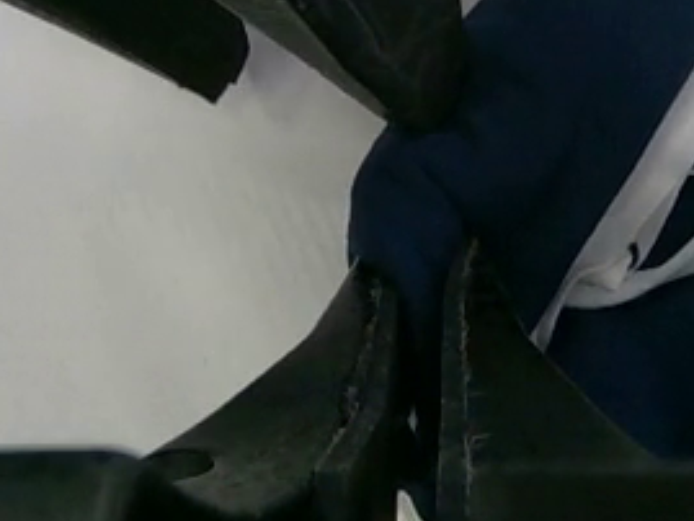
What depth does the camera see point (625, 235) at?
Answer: ~14.4 cm
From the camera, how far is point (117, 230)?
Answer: ~20.2 cm
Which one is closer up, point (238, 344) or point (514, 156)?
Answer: point (514, 156)
